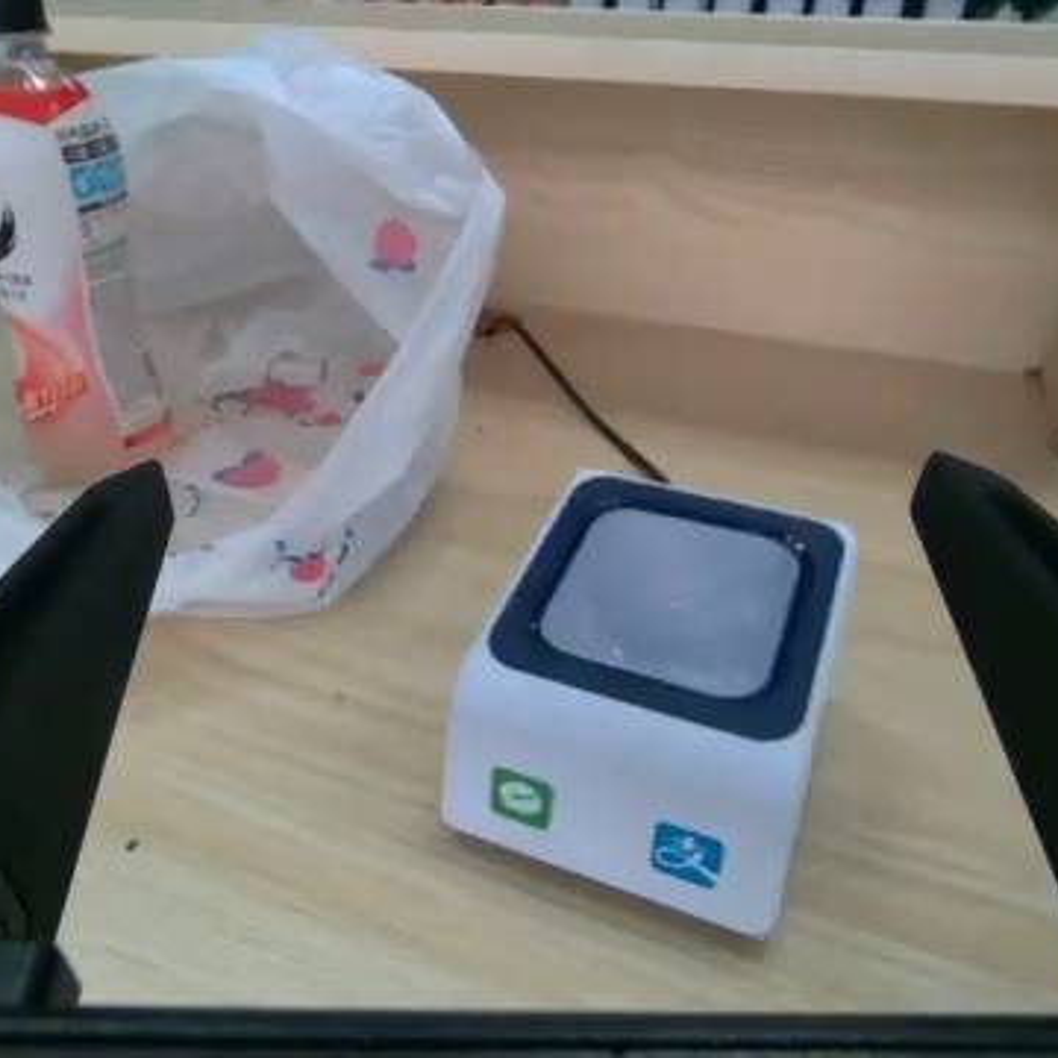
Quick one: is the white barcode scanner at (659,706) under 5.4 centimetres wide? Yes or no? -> no
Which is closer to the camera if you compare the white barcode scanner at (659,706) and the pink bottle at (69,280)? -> That's the white barcode scanner.
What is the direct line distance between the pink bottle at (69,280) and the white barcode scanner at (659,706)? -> Roughly 12.1 inches in a straight line.
